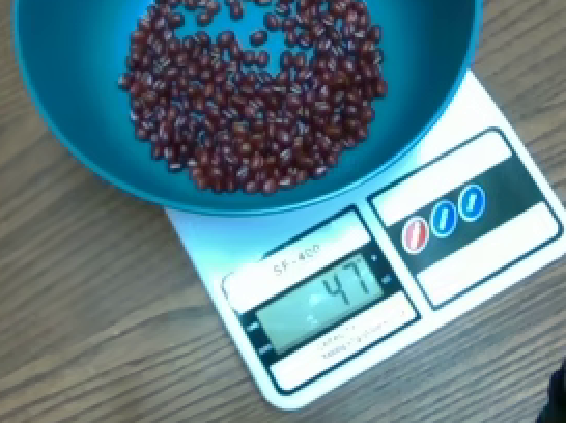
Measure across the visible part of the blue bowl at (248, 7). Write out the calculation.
Physical size ≈ 16.5 cm
Opposite edges: (15, 7), (479, 7)
Size in pixels = 479 - 15 = 464 px
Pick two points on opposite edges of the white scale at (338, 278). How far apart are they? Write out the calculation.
Physical size ≈ 15.1 cm
Opposite edges: (220, 317), (527, 156)
Size in pixels = √((527 - 220)² + (317 - 156)²) = 347 px
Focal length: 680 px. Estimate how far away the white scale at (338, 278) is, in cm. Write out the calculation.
Depth = focal length · physical size / size in pixels = 680 · 15.1 / 347 = 29.6 cm
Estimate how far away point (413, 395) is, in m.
0.288
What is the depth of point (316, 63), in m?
0.291
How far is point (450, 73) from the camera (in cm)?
23.1
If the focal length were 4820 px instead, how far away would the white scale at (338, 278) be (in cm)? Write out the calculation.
Depth = focal length · physical size / size in pixels = 4820 · 15.1 / 347 = 209.7 cm
